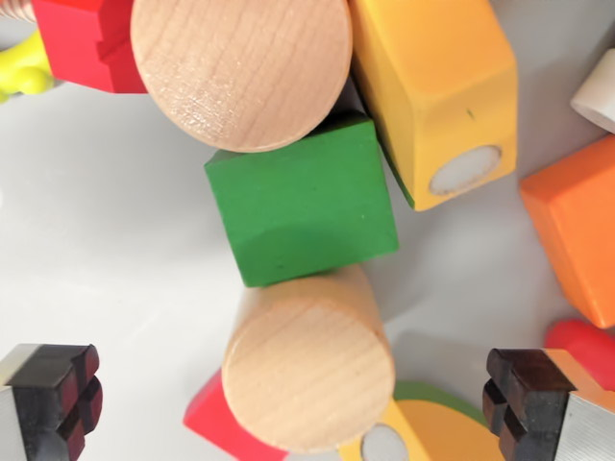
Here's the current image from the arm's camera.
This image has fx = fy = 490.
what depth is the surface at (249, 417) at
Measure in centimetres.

Around 12.0 centimetres.

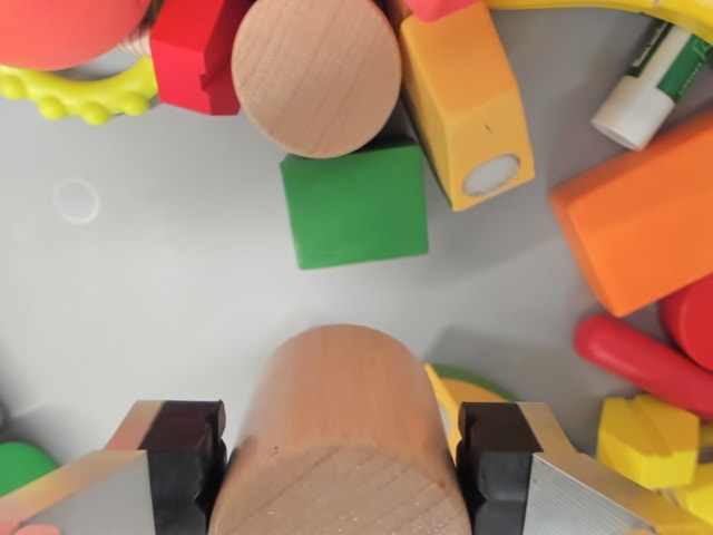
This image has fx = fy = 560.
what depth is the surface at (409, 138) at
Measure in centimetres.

Around 17.8 centimetres.

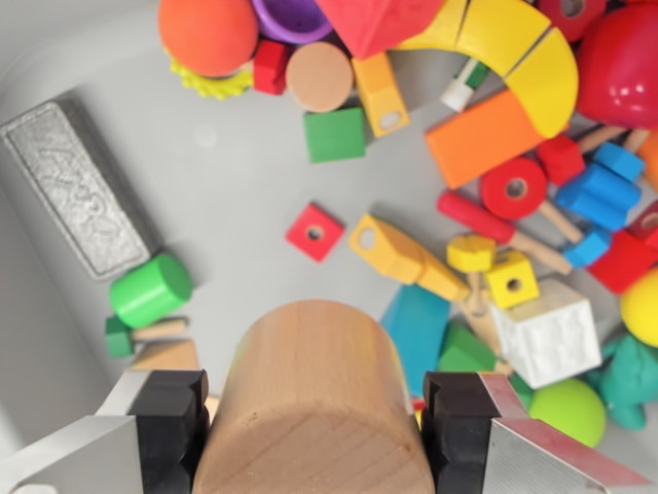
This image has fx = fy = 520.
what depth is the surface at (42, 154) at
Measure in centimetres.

Around 37.5 centimetres.

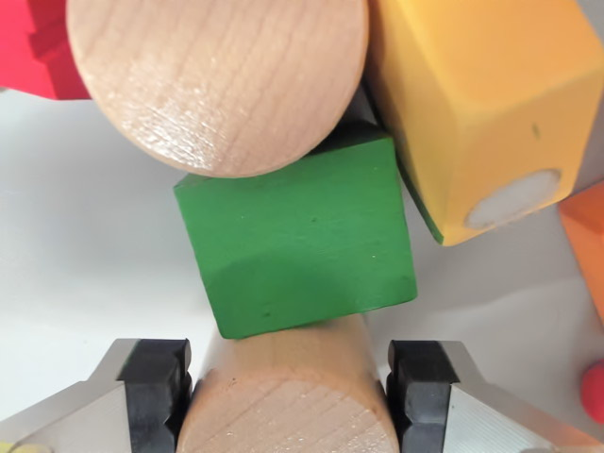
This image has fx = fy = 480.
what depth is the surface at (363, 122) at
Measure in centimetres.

Around 10.7 centimetres.

